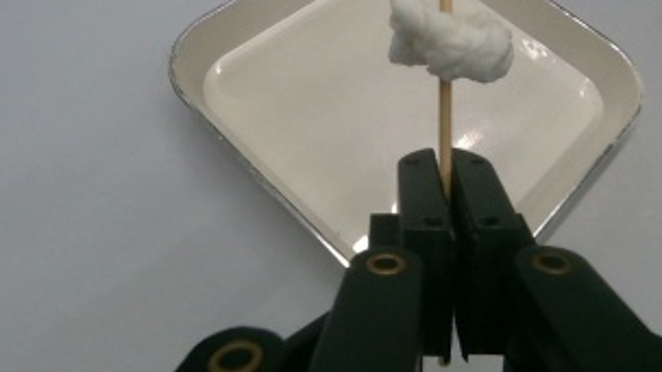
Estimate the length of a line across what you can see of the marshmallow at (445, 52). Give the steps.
Actual size ≈ 1.1 cm
Edges: (440, 74), (454, 17)
Apparent size = √((454 - 440)² + (74 - 17)²) = 59 px
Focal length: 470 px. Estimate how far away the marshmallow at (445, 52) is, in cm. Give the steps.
Distance from the camera = focal length × actual size / apparent size = 470 × 1.1 / 59 = 8.8 cm
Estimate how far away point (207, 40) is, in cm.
19.0
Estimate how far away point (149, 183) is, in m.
0.170
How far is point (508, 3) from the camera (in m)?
0.225
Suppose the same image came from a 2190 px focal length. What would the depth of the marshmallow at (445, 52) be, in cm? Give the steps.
Distance from the camera = focal length × actual size / apparent size = 2190 × 1.1 / 59 = 40.8 cm
